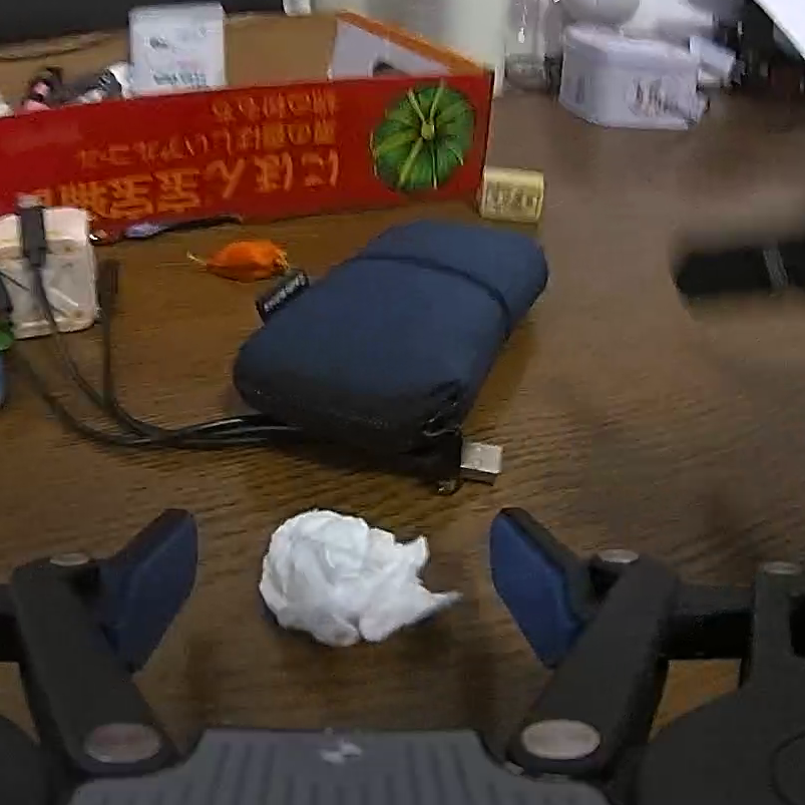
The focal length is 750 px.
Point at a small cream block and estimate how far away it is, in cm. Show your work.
Location: (512, 195)
Edge pixels: (480, 190), (543, 201)
Apparent size = √((543 - 480)² + (201 - 190)²) = 64 px
Actual size ≈ 3.3 cm
Distance from the camera = focal length · actual size / apparent size = 750 · 3.3 / 64 = 38.7 cm
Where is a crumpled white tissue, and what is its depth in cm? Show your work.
Location: (343, 586)
Edge pixels: (264, 558), (441, 611)
Apparent size = √((441 - 264)² + (611 - 558)²) = 185 px
Actual size ≈ 4.3 cm
Distance from the camera = focal length · actual size / apparent size = 750 · 4.3 / 185 = 17.4 cm
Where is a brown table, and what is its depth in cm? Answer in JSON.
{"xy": [652, 470], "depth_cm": 21.6}
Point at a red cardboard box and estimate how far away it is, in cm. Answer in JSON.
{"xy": [161, 160], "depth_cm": 32.7}
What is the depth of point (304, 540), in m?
0.169
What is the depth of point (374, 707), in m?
0.150
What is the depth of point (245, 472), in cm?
21.5
